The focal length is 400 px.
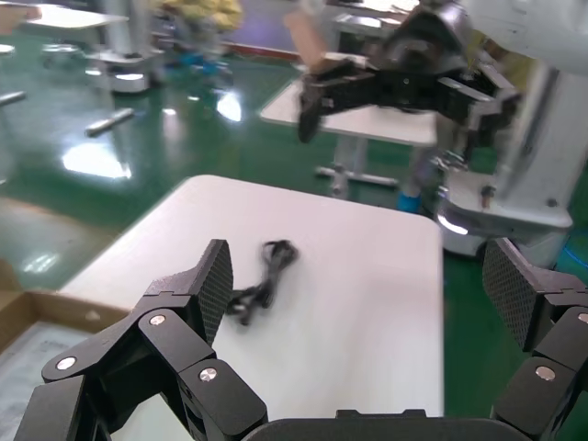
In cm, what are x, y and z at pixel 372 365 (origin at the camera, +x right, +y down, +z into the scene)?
(10.3, 18.9, 51.2)

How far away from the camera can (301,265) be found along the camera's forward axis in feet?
2.186

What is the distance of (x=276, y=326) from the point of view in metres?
0.564

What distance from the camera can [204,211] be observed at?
0.782 meters

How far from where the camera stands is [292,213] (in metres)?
0.784

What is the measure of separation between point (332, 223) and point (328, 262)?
0.110 m

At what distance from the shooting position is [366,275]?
64.8 centimetres

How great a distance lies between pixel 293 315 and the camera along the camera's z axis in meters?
0.580

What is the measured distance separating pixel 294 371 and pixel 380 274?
228 mm

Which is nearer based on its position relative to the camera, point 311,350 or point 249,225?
point 311,350

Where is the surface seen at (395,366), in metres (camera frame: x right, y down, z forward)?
(0.133, 0.191, 0.510)

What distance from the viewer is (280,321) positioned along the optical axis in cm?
57.2

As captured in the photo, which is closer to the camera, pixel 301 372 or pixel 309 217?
pixel 301 372

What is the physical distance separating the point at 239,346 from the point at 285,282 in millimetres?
135

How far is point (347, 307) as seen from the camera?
0.593 m

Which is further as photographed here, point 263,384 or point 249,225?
point 249,225

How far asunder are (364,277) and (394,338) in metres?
0.126

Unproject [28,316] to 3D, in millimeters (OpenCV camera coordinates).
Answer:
(-349, 128, 556)

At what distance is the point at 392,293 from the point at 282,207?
0.290 metres

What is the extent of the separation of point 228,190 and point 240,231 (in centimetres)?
14.2

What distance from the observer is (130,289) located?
61.7 cm
